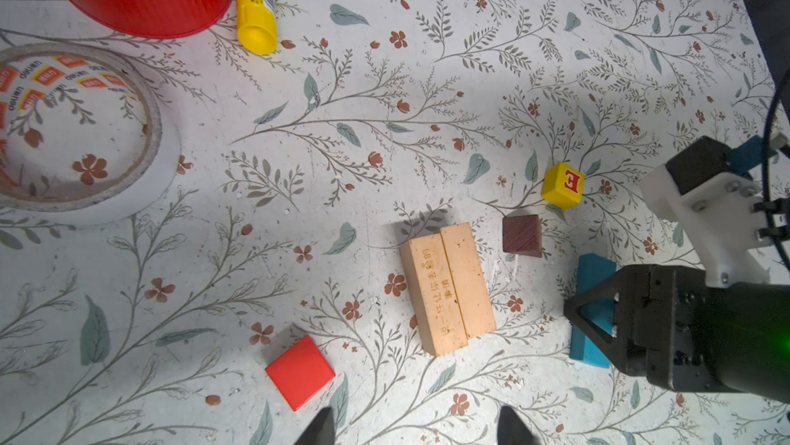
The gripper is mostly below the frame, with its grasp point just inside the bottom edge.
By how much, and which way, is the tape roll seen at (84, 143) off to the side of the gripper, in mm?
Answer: 197 millimetres left
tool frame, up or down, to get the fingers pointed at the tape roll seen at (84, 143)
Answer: Up
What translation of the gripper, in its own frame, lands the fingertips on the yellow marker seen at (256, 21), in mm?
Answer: 104 millimetres left; 128 millimetres up; 187 millimetres forward
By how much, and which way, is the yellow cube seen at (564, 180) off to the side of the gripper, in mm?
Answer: 137 millimetres right
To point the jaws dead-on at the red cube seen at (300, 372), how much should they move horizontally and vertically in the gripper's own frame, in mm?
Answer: 68 millimetres left; 54 millimetres down
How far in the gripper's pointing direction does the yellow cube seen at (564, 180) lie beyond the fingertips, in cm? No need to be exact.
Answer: 20 centimetres
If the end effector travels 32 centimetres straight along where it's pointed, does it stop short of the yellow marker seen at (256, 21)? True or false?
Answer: False
